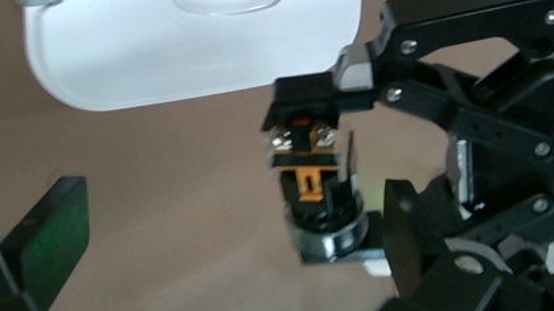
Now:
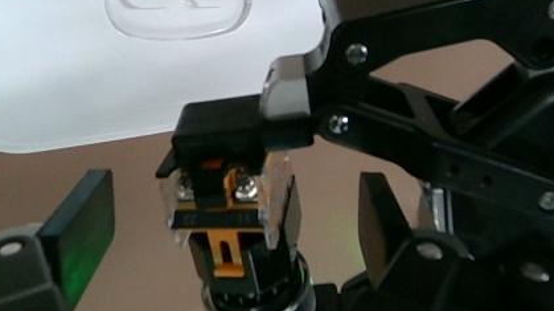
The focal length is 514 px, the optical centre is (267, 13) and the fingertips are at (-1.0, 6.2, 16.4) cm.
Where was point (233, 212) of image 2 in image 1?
[316, 155]
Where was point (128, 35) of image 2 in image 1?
[186, 11]
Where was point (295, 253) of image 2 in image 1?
[355, 187]
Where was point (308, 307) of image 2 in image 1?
[364, 226]
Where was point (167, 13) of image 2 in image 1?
out of view
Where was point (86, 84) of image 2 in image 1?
[153, 53]
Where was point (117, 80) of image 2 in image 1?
[177, 50]
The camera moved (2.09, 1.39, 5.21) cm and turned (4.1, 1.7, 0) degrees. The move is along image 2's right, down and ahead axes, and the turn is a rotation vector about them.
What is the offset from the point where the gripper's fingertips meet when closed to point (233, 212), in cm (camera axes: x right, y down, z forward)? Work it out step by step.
Match in image 1: (316, 155)
Lens distortion: small
With the camera's turn undone = (316, 155) rotated by (-4.1, -1.7, 0) degrees = (302, 195)
Disparity in x = 302 - 233 = 69 px
Pixels from centre = 302 - 267 = 35 px
Depth = (focal length * move right - pixels from centre * move ahead) / disparity = (514 * 2.09 - 35 * 5.21) / 69 = (1074.26 - 182.35) / 69 = 891.91 / 69 = 12.9 cm
Right of the camera = (x - centre x) * depth / focal length = (233 - 267) * 12.9 / 514 = -0.9 cm
Down from the camera = (y - centre y) * depth / focal length = (212 - 13) * 12.9 / 514 = 5.0 cm
From the fingertips = (right, down, depth) - fingertips = (-0.9, 5.0, 12.9) - (-1.0, 6.2, 16.4) = (0.1, -1.2, -3.5) cm
Between the fingers? maybe
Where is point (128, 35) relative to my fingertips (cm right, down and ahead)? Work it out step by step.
Match in image 1: (186, 11)
Lens distortion: small
With the camera's turn undone = (186, 11) rotated by (-4.1, -1.7, 0) degrees = (170, 48)
Disparity in x = 170 - 128 = 42 px
Pixels from centre = 170 - 267 = -97 px
Depth = (focal length * move right - pixels from centre * move ahead) / disparity = (514 * 2.09 - (-97) * 5.21) / 42 = (1074.26 - (-505.37)) / 42 = 1579.63 / 42 = 37.6 cm
Right of the camera = (x - centre x) * depth / focal length = (128 - 267) * 37.6 / 514 = -10.2 cm
Down from the camera = (y - centre y) * depth / focal length = (35 - 13) * 37.6 / 514 = 1.6 cm
From the fingertips = (right, down, depth) - fingertips = (-10.2, 1.6, 37.6) - (-1.0, 6.2, 16.4) = (-9.2, -4.6, 21.2) cm
Between the fingers? no
